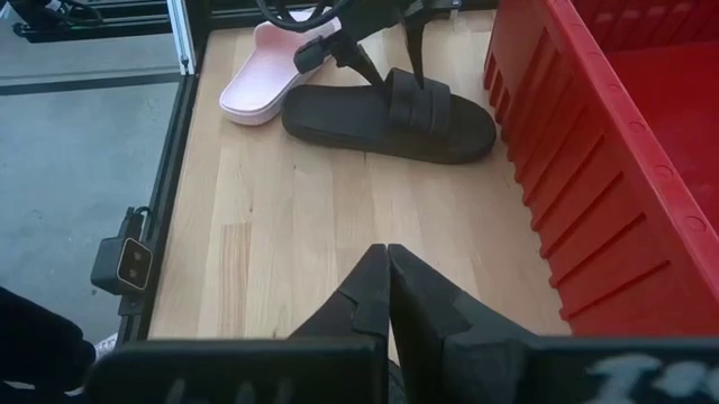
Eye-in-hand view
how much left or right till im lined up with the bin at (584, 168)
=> I'd say 16.6 centimetres right.
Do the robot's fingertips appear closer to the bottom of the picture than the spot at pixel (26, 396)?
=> No.
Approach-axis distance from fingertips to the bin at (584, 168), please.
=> 18.0 centimetres.
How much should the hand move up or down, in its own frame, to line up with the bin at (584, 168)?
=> Go 2.0 centimetres down.
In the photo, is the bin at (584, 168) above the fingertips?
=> Yes.
